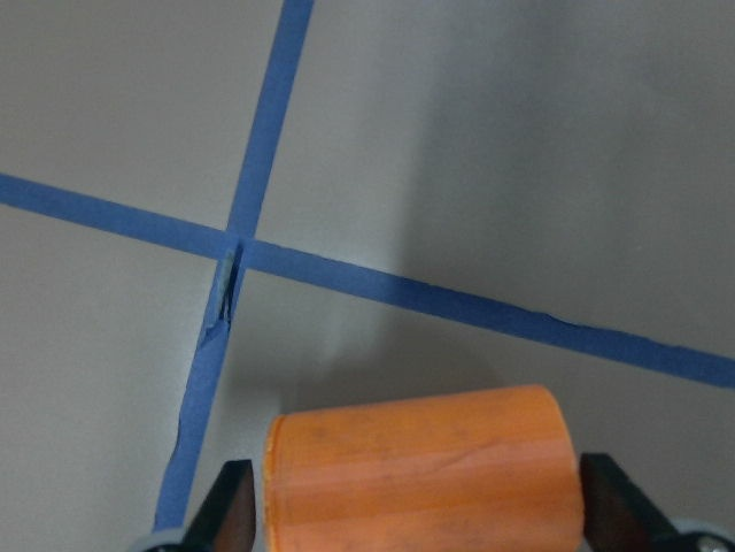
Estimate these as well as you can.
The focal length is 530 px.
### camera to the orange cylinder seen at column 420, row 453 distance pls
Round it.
Roughly 0.14 m from the viewpoint.

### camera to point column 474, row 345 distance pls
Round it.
Roughly 0.18 m from the viewpoint.

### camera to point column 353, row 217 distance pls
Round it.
Roughly 0.18 m from the viewpoint.

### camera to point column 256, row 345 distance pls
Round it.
Roughly 0.18 m from the viewpoint.

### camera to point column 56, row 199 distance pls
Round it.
Roughly 0.18 m from the viewpoint.

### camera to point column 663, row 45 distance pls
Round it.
Roughly 0.17 m from the viewpoint.

